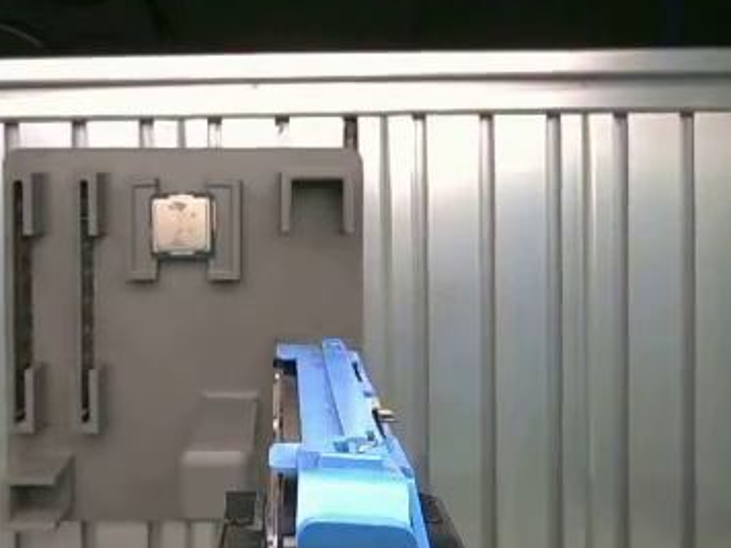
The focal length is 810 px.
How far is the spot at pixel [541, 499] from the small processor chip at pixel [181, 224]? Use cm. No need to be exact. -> 27 cm
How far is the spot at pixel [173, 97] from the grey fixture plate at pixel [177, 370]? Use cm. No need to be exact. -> 16 cm
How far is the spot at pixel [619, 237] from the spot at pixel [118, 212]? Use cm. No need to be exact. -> 29 cm
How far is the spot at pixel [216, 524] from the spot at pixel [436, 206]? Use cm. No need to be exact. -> 23 cm
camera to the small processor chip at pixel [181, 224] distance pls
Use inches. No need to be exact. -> 18 in
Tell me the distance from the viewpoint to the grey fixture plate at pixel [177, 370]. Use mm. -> 466 mm
